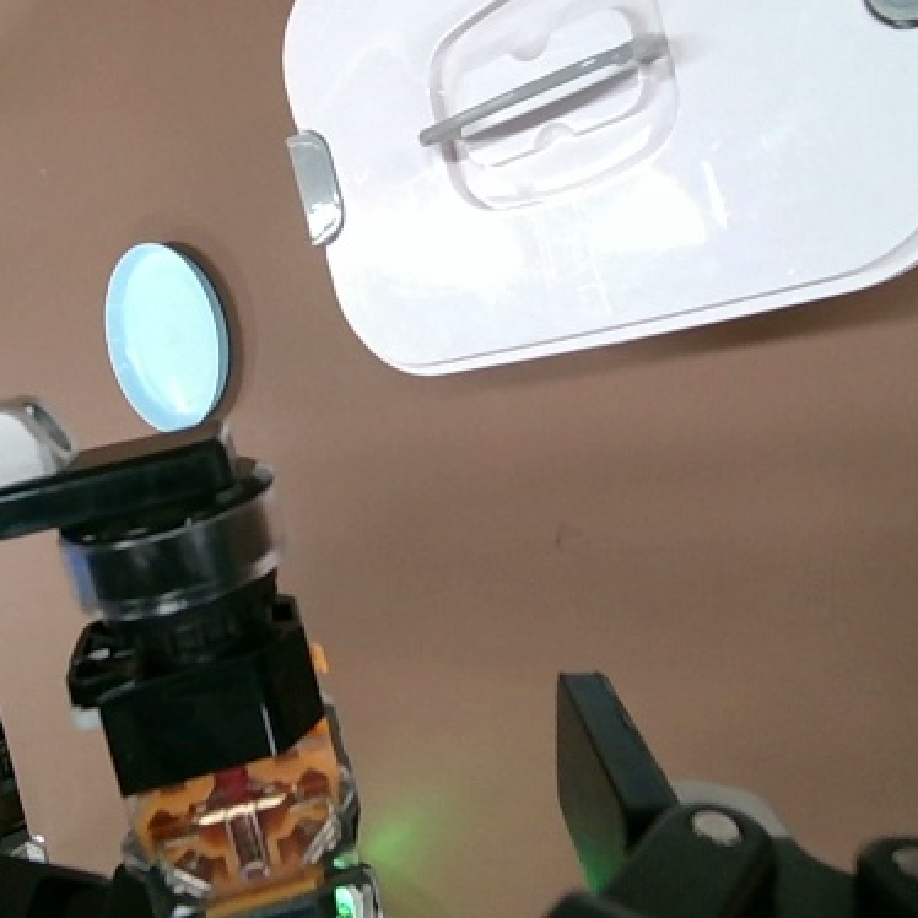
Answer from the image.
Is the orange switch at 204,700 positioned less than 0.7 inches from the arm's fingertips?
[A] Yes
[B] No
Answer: B
